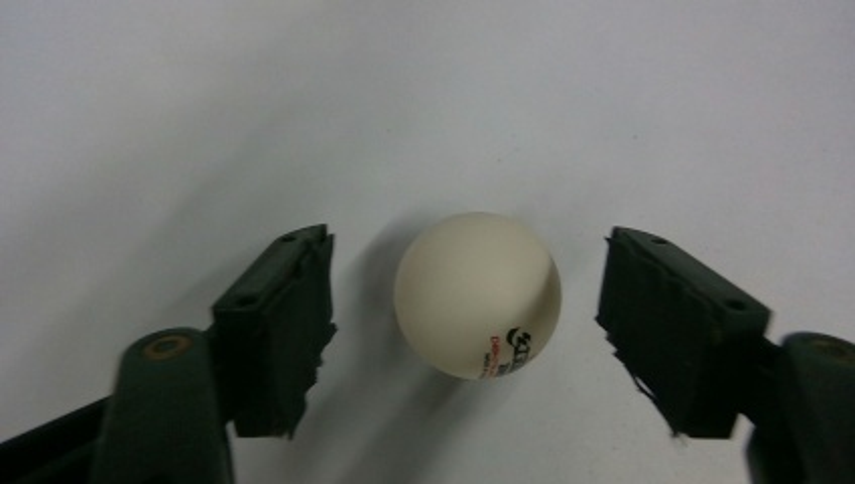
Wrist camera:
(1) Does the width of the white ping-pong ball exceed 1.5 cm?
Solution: Yes.
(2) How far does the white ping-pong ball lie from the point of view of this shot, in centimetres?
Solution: 9.0
